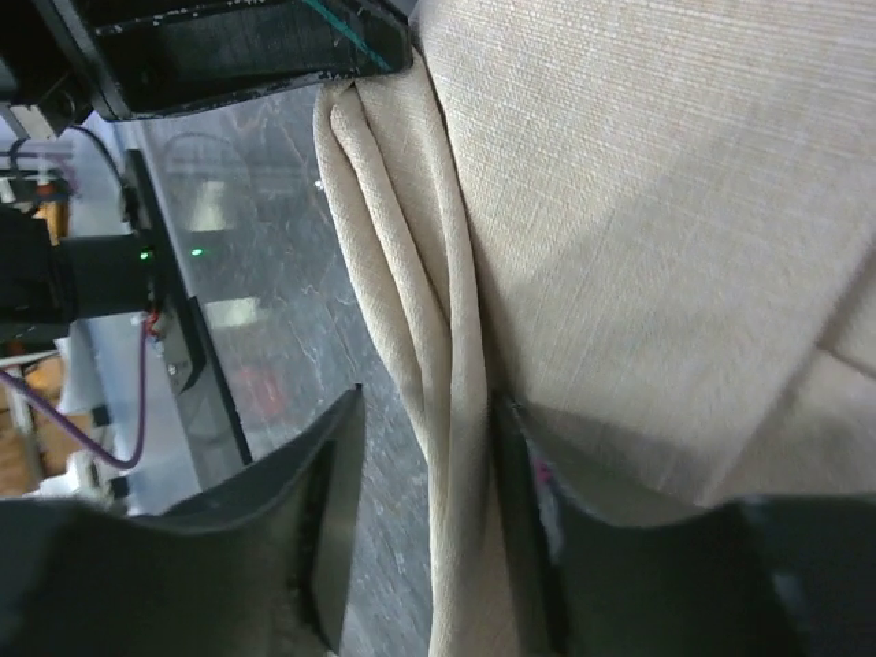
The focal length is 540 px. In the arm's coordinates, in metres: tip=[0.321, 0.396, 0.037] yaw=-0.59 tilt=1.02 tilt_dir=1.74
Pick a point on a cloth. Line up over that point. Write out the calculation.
Cloth: pixel (604, 204)
Spot straight below the gripper: (442, 400)
Gap right in the picture ≈ 0.040 m
Gap up in the picture ≈ 0.053 m
Picture right, in the arm's axes = (cos(yaw), sin(yaw)) = (cos(-0.59), sin(-0.59)) = (0.831, -0.556)
Picture up, in the arm's axes = (-sin(yaw), cos(yaw)) = (0.556, 0.831)
Move = gap right * picture right + gap up * picture up = 0.040 * (0.831, -0.556) + 0.053 * (0.556, 0.831) = (0.063, 0.022) m
Goal = tip + move = (0.321, 0.396) + (0.063, 0.022) = (0.384, 0.418) m
Length of the move = sqrt(0.063^2 + 0.022^2) = 0.067 m
Lined up to begin with (within 0.02 m)? 0.067 >= 0.02, so no
